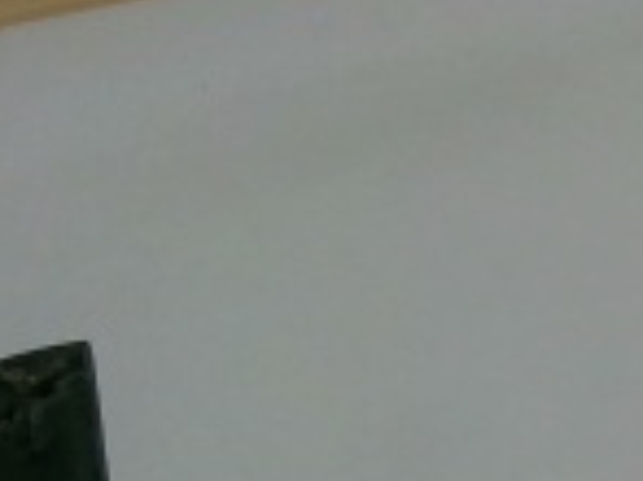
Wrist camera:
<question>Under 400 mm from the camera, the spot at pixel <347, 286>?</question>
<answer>Yep.</answer>
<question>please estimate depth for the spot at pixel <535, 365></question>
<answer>About 224 mm.</answer>
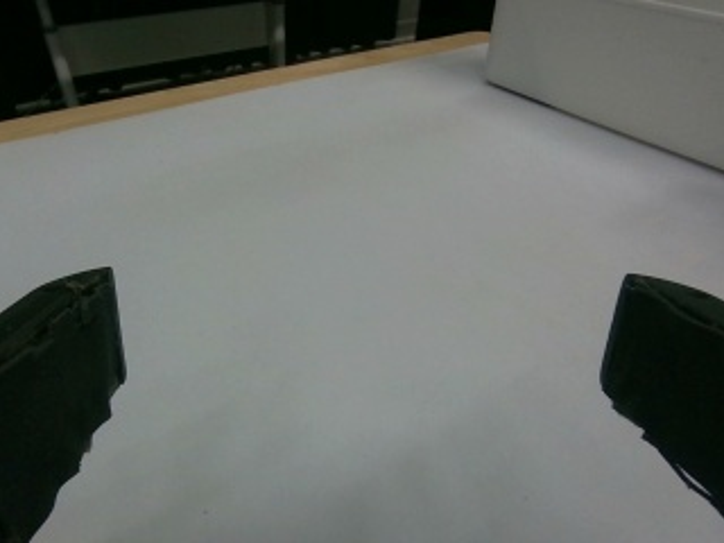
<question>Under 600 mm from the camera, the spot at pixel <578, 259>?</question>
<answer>Yep.</answer>
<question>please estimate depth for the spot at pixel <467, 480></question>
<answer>About 176 mm.</answer>
